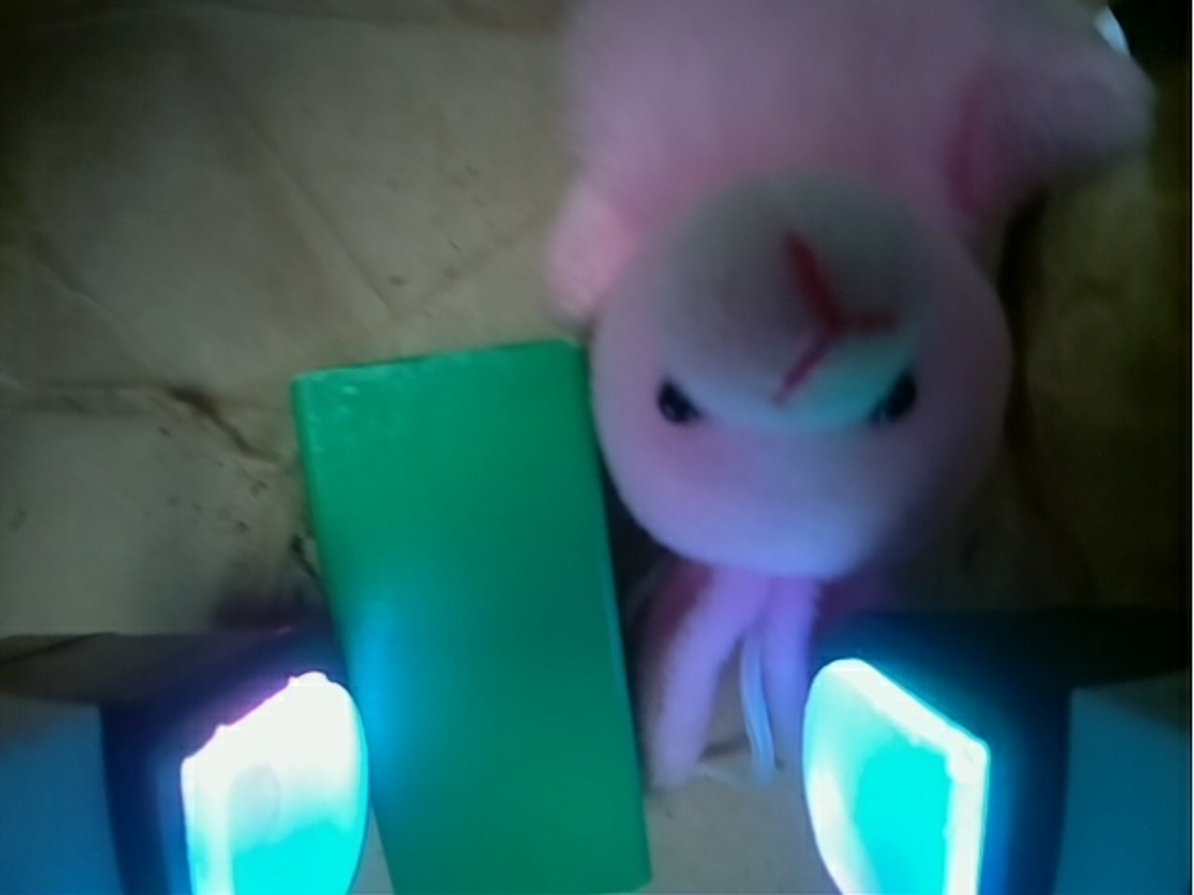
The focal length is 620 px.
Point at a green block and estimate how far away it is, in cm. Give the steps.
Position in the image: (469, 595)
Opposite edges: (344, 649), (617, 611)
Apparent size = √((617 − 344)² + (649 − 611)²) = 276 px
Actual size ≈ 3.3 cm
Depth = focal length × actual size / apparent size = 620 × 3.3 / 276 = 7.4 cm
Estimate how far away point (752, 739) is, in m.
0.08
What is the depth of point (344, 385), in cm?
7.2
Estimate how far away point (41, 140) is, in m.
0.09
